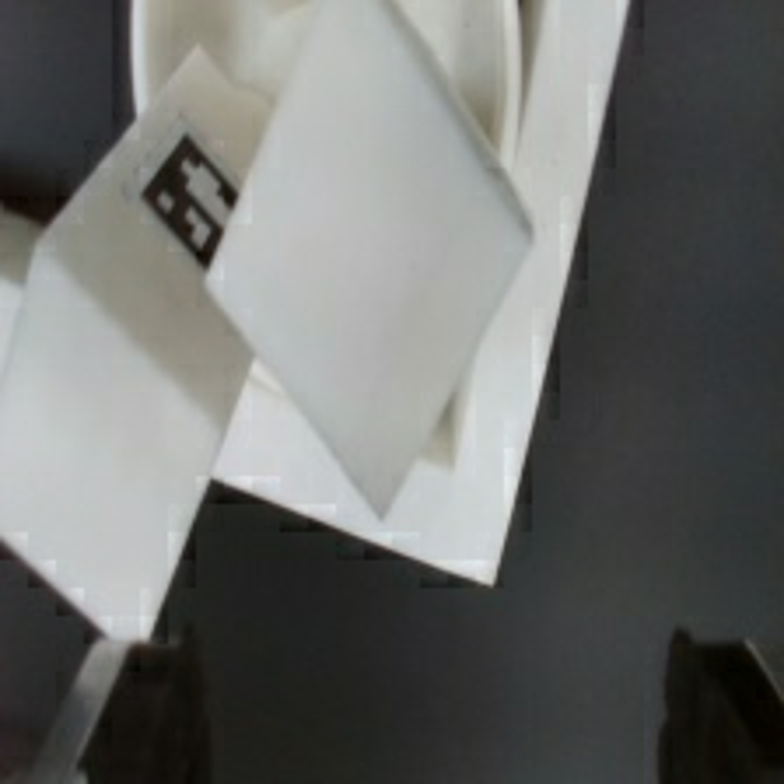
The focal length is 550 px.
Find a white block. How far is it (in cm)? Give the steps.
Position in the image: (372, 239)
Edge pixels: (243, 199), (495, 303)
Span in pixels = √((495 − 243)² + (303 − 199)²) = 273 px
Physical span ≈ 3.8 cm
Depth = focal length × physical span ÷ span in pixels = 550 × 3.8 ÷ 273 = 7.7 cm
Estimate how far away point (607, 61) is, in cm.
14.3
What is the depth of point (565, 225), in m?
0.15
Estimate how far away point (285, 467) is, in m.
0.17
